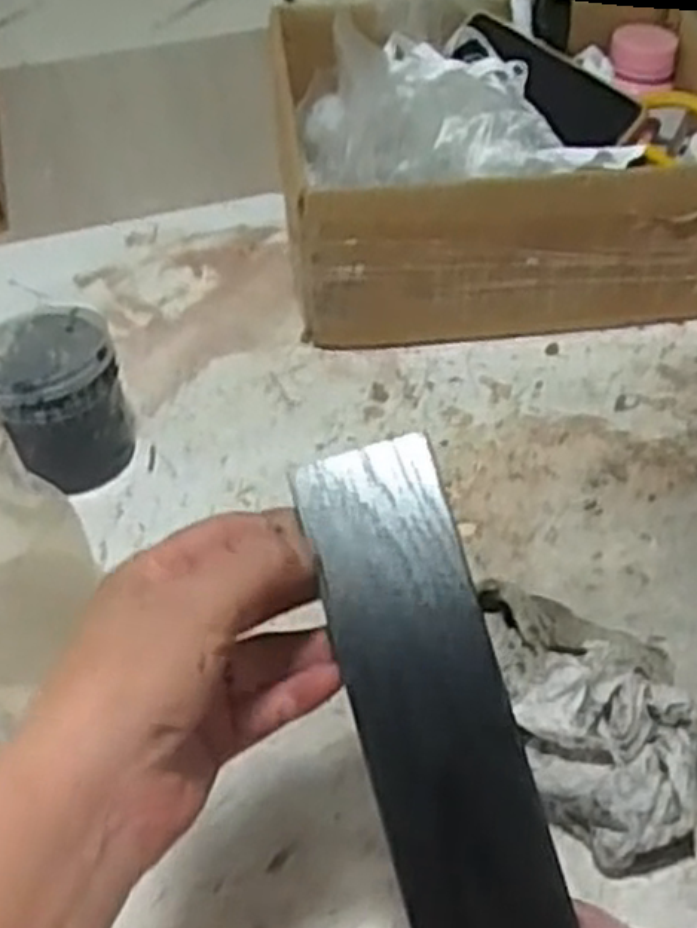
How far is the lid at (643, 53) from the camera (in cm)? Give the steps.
Endpoints: (608, 53), (677, 53)
True size: about 5.3 cm
Size in pixels = 677 - 608 = 69 px
Focal length: about 1090 px
Depth = focal length * true size / size in pixels = 1090 * 5.3 / 69 = 83.7 cm
